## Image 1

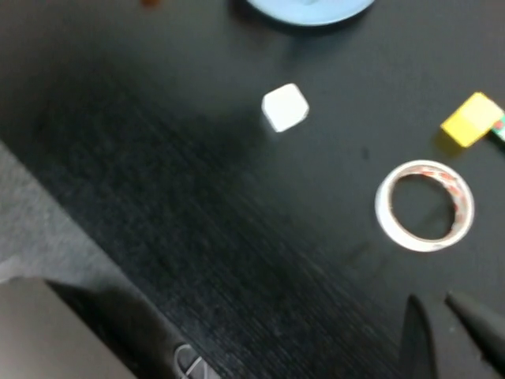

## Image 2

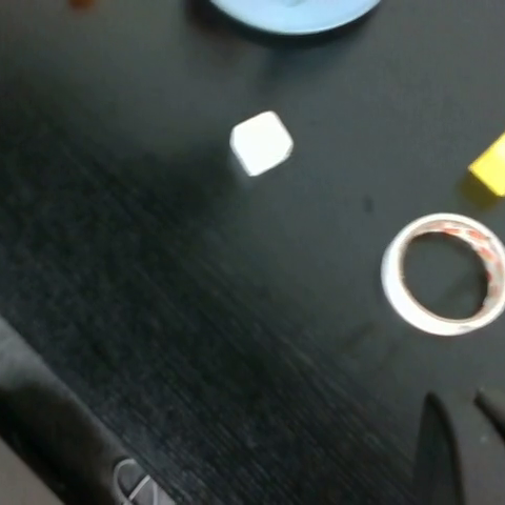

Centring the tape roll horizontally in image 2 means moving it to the left.
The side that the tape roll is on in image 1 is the right.
